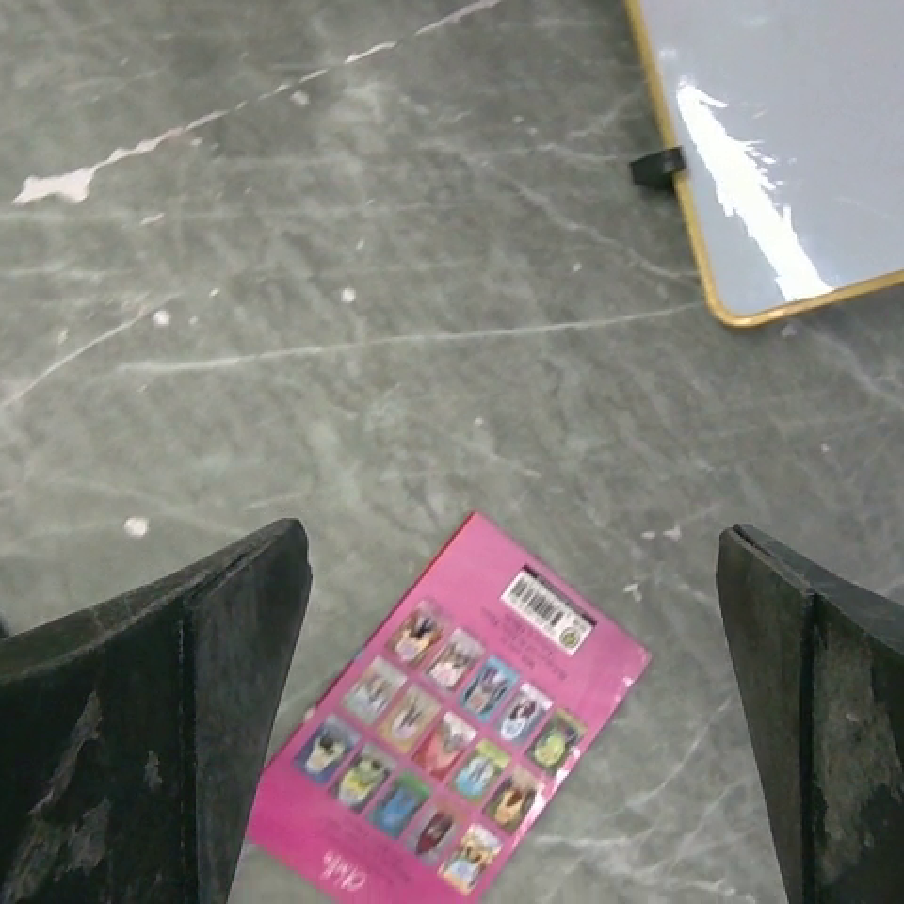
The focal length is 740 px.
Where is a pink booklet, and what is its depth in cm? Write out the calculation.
Pixel: (403, 795)
Edge pixels: (351, 664), (539, 815)
Apparent size = sqrt((539 - 351)^2 + (815 - 664)^2) = 241 px
Real size: about 12.9 cm
Distance from the camera = focal length * real size / apparent size = 740 * 12.9 / 241 = 39.6 cm
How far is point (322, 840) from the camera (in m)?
0.371
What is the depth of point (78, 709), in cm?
7.1
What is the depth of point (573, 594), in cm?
40.9
